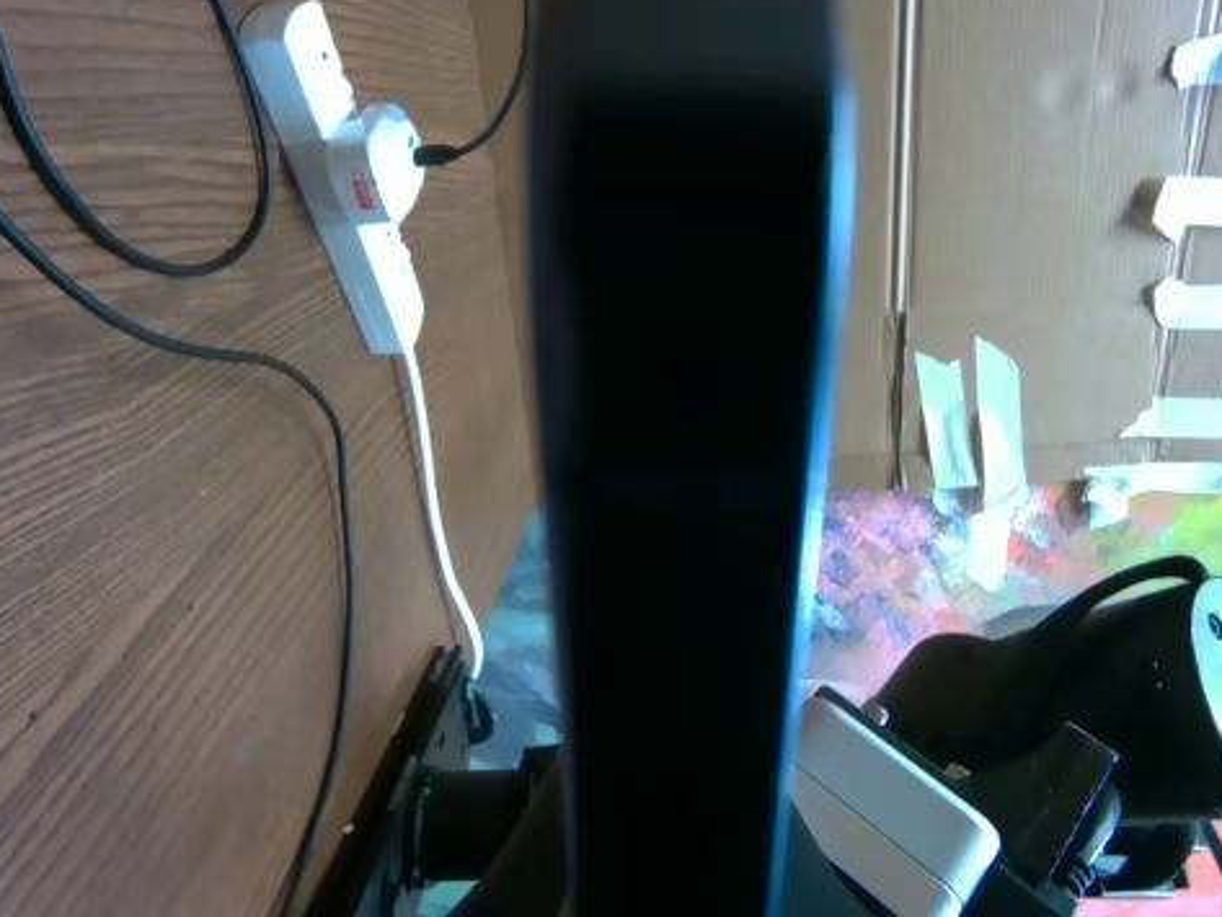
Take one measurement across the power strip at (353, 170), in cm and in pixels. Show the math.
True span: about 7.0 cm
Edges: (303, 192), (420, 142)
Span in pixels = sqrt((420 - 303)^2 + (192 - 142)^2) = 127 px
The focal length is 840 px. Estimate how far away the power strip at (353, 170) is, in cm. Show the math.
Distance from the camera = focal length * true span / span in pixels = 840 * 7.0 / 127 = 46.3 cm
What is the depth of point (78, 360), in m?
0.290
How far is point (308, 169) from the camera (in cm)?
44.6
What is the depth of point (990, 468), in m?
1.048
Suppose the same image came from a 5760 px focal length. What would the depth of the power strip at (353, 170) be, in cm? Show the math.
Distance from the camera = focal length * true span / span in pixels = 5760 * 7.0 / 127 = 317.5 cm
